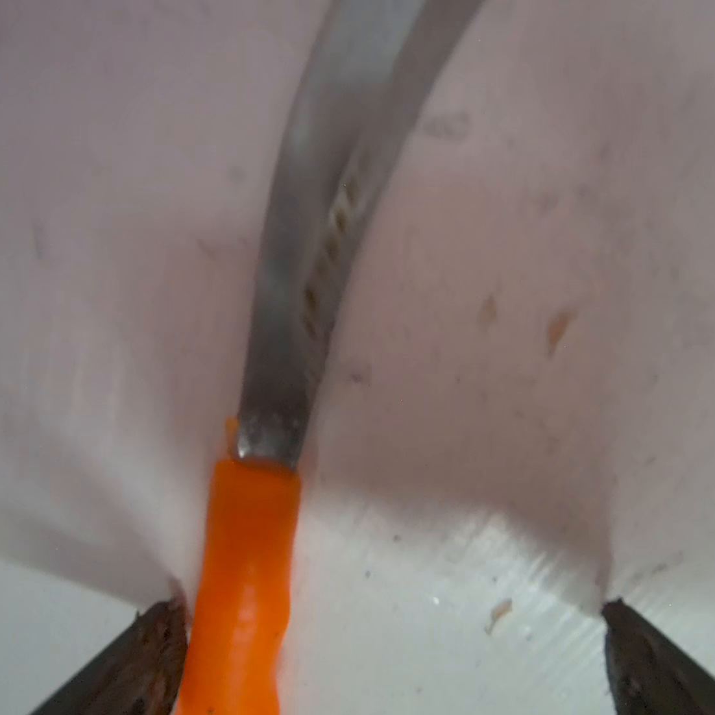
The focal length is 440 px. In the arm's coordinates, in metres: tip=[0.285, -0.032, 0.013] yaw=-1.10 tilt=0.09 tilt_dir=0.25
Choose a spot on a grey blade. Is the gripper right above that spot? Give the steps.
Grey blade: pixel (305, 270)
Spot straight below the gripper: (382, 613)
Error right in the picture ≈ -0.012 m
Error up in the picture ≈ 0.073 m
Picture right, in the arm's axes = (cos(yaw), sin(yaw)) = (cos(-1.10), sin(-1.10)) = (0.454, -0.891)
Picture up, in the arm's axes = (-sin(yaw), cos(yaw)) = (0.891, 0.454)
Move = error right · picture right + error up · picture up = -0.012 · (0.454, -0.891) + 0.073 · (0.891, 0.454) = (0.060, 0.044) m
New position = tip + move = (0.285, -0.032) + (0.060, 0.044) = (0.345, 0.012) m
Distance to move = √(0.060² + 0.044²) = 0.074 m
Lined up (within 0.02 m)? 0.074 ≥ 0.02, so no
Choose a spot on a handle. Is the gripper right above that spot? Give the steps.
Handle: pixel (242, 606)
Spot straight below the gripper: (382, 613)
Error right in the picture ≈ -0.029 m
Error up in the picture ≈ 0.012 m
Picture right, in the arm's axes = (cos(yaw), sin(yaw)) = (cos(-1.10), sin(-1.10)) = (0.454, -0.891)
Picture up, in the arm's axes = (-sin(yaw), cos(yaw)) = (0.891, 0.454)
Move = error right · picture right + error up · picture up = -0.029 · (0.454, -0.891) + 0.012 · (0.891, 0.454) = (-0.002, 0.031) m
New position = tip + move = (0.285, -0.032) + (-0.002, 0.031) = (0.283, -0.001) m
Distance to move = √((-0.002)² + 0.031²) = 0.031 m
Lined up (within 0.02 m)? 0.031 ≥ 0.02, so no
